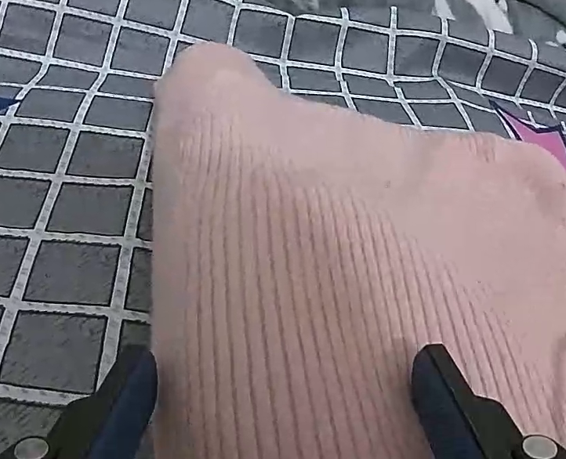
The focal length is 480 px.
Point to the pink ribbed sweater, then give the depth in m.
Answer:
(338,312), 0.125 m

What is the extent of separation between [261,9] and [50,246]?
0.24 meters

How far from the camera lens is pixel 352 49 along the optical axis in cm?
35.3

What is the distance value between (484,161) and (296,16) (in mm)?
202

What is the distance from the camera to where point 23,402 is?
0.450 feet

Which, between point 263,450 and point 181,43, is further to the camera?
point 181,43

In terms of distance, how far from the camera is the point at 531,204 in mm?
197

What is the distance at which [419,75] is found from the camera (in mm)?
363

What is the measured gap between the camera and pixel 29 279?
0.17 metres

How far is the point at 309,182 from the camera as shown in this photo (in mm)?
162

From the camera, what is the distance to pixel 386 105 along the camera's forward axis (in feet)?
1.07

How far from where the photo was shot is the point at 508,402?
11.5 cm

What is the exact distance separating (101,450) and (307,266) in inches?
3.01

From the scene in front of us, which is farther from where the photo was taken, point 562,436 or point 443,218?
point 443,218

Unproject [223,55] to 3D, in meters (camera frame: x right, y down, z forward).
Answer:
(-0.031, -0.092, 0.243)

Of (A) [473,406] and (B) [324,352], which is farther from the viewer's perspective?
(B) [324,352]

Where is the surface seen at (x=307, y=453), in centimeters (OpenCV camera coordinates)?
(0.5, 5.0, 9.9)

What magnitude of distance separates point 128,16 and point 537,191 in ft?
0.92
